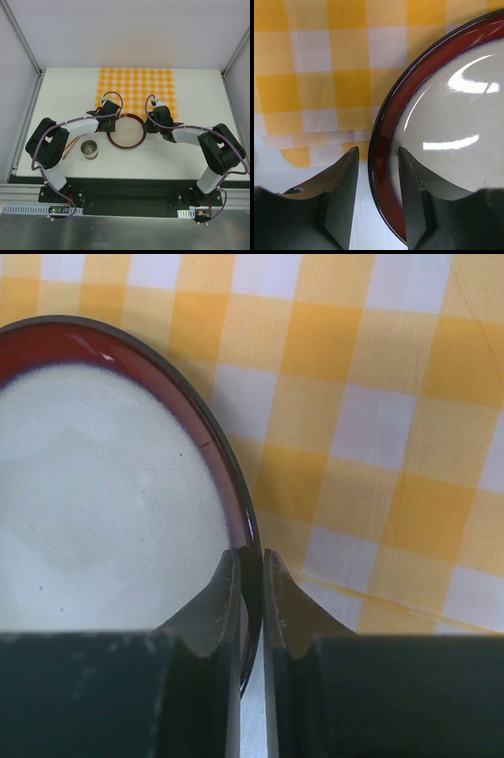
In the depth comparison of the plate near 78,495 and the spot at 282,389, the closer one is the spot at 282,389.
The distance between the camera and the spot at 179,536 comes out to 17 cm.
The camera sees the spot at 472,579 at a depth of 13 cm.
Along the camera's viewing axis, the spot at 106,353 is 17 cm out.
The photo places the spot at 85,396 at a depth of 18 cm.
